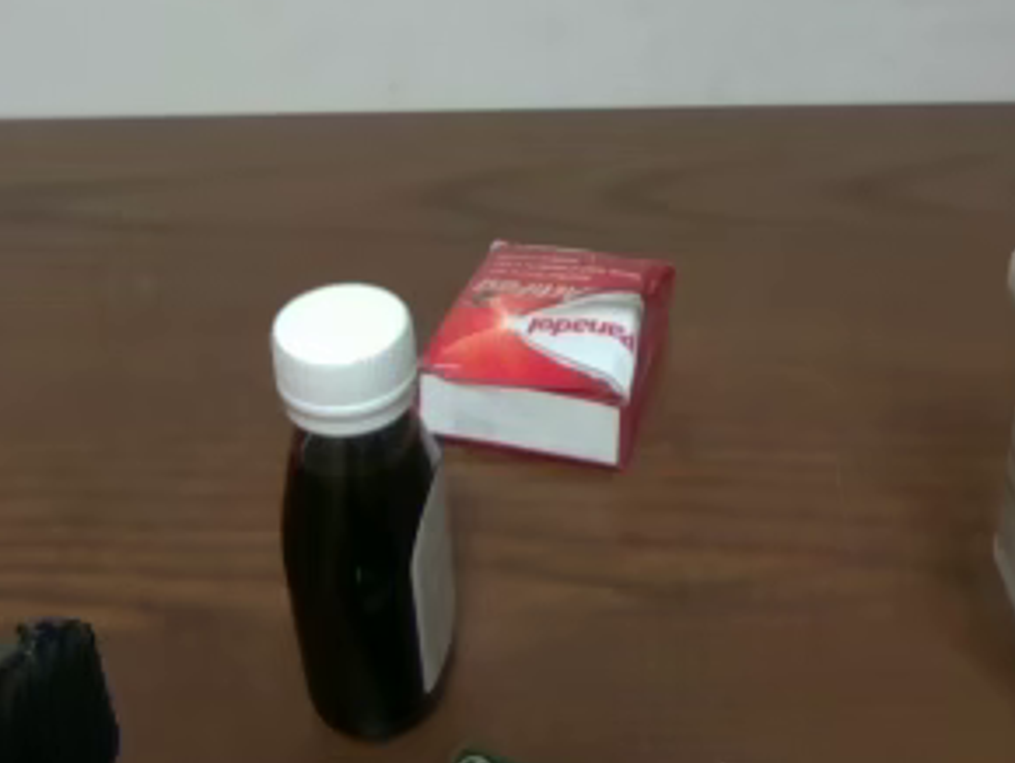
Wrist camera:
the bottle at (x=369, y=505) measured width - 1.5 inches.
